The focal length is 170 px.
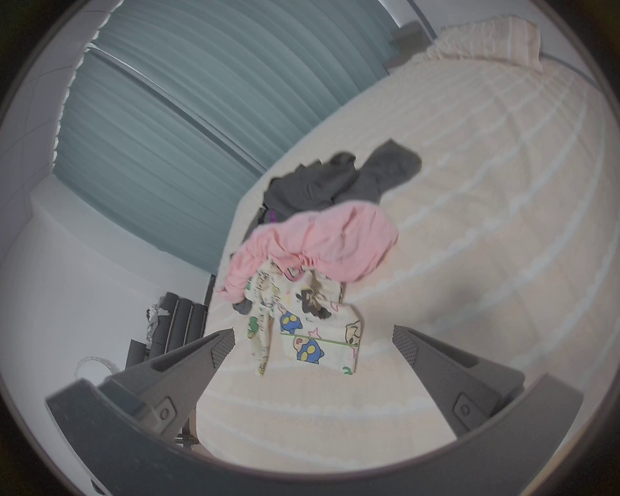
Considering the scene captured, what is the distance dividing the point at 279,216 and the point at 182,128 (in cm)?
139.7

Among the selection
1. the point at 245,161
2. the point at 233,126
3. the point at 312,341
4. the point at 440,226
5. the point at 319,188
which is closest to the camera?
the point at 440,226

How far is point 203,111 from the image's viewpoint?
89.0 centimetres

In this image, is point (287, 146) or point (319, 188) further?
point (287, 146)

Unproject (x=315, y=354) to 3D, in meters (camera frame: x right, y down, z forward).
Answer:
(0.009, 0.159, 0.224)

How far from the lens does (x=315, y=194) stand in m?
0.32

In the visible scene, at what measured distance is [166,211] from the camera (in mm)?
1384

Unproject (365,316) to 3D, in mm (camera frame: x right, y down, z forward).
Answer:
(75, 92, 209)

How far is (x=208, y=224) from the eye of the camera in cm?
162.2

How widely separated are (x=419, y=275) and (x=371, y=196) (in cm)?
16.4

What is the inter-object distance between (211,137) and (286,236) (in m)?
1.35

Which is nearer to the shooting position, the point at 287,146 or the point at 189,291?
the point at 287,146

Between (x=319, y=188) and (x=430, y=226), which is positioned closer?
(x=430, y=226)

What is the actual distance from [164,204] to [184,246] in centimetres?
57.8

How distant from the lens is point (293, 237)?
27.9 centimetres

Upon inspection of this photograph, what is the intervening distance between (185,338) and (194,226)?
47.91 inches

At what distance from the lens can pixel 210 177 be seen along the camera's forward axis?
4.225ft

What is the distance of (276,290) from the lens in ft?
0.91

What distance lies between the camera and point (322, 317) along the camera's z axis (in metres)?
0.22

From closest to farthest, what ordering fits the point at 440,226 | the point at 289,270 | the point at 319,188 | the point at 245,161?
the point at 440,226
the point at 289,270
the point at 319,188
the point at 245,161

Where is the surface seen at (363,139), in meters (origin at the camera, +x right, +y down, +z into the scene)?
(0.168, -0.340, 0.451)

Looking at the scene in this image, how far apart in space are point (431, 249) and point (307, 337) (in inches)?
8.73

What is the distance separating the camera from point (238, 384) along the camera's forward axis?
29.9cm
